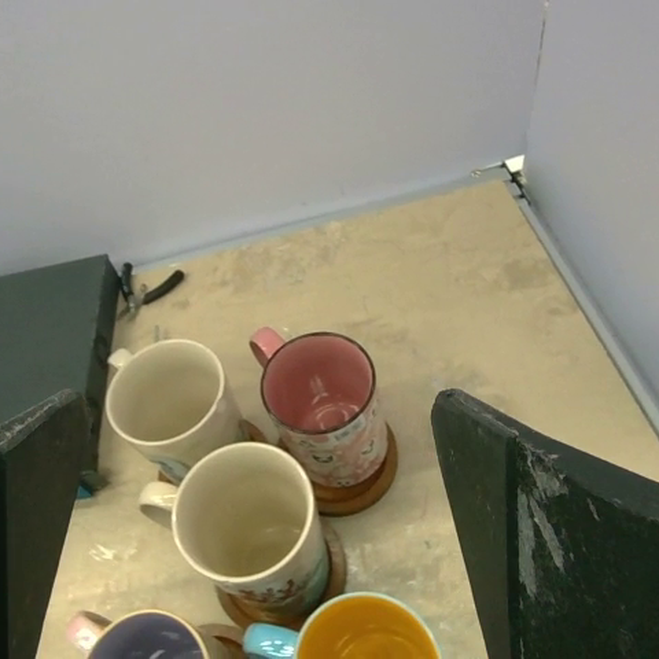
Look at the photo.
How far forward is the cream mug located at <240, 507>, measured from the fingertips along where the gripper points?
0.102 m

Which way should the end effector shift to line up with the cream mug located at <240, 507>, left or right?
left

How far is the coaster located at <338, 562> in front of your fingers, counting only the gripper's forward direction?
0.078 m

Am I to the right of the coaster located at <338, 562>, meaning I should slide left? Answer yes or no.
no

